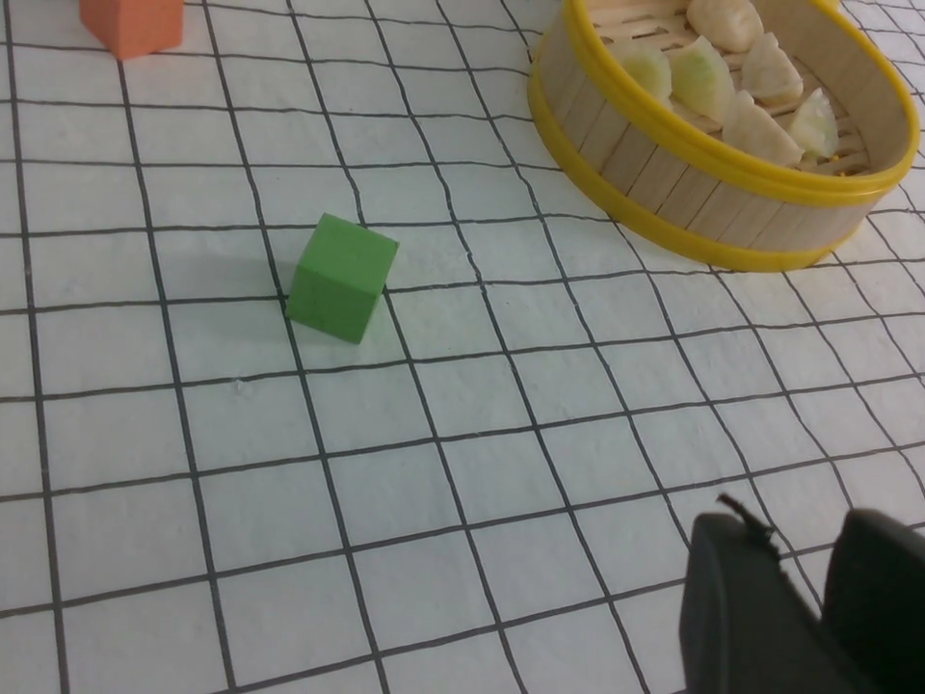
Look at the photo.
Quick one: in the image, is the pale toy dumpling seen at x=772, y=80 right of the green foam cube seen at x=348, y=253 or left of it?
right
in the image, relative to the green foam cube seen at x=348, y=253, is the pale-green dumpling seen at x=703, y=90 left or right?
right
Quick check: is the green foam cube seen at x=348, y=253 too wide for fingers that open to 0.75 inches? Reply YES or NO.
YES
